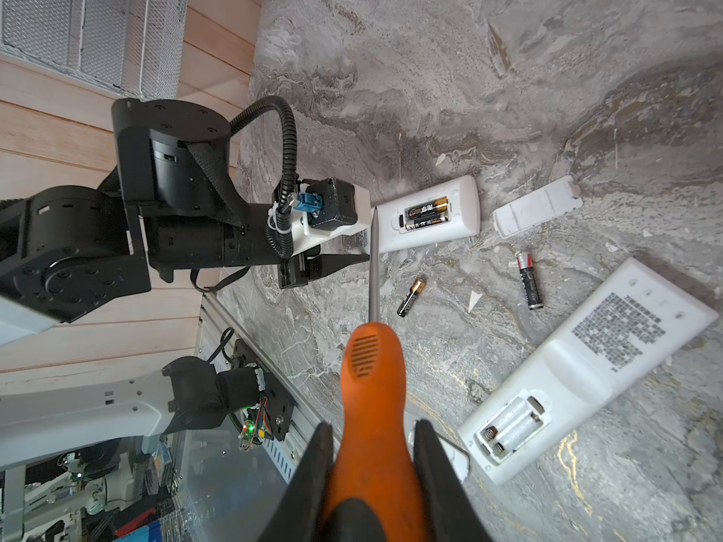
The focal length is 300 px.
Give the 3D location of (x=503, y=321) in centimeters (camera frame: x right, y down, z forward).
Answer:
(11.9, 4.0, 25.1)

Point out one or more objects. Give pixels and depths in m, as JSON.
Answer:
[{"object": "held remote", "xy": [452, 216], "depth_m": 0.263}, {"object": "orange screwdriver", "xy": [373, 375], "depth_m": 0.087}, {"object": "larger white remote", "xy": [589, 366], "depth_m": 0.194}]

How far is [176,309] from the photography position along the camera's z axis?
2.368 ft

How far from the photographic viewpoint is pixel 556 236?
224mm

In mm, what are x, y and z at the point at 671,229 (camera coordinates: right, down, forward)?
(192, -24, 181)

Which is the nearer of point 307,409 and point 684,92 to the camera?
point 684,92

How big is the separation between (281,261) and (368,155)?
0.16 m

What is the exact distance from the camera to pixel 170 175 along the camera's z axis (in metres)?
0.21

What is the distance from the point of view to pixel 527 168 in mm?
240

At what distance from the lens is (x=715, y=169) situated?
169mm

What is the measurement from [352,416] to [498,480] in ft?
0.71

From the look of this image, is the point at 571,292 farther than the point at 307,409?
No

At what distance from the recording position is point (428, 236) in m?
0.28

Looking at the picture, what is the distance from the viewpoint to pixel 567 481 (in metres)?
0.22

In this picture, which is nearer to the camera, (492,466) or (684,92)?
(684,92)

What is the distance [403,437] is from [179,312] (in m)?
0.79

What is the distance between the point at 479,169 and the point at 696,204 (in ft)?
0.46

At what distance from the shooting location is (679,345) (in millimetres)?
167
